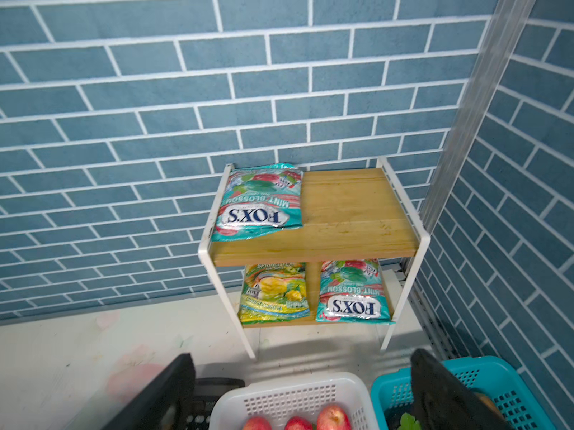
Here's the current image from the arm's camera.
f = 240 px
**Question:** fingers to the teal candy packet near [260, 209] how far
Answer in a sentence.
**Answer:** The distance separating the teal candy packet near [260, 209] from the fingertips is 27.5 cm.

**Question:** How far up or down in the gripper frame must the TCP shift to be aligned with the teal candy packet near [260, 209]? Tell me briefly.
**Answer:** The gripper should go 5.4 cm down.

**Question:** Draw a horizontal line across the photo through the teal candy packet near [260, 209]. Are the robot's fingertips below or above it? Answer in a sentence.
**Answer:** The robot's fingertips appear below the teal candy packet near [260, 209] in the photo.

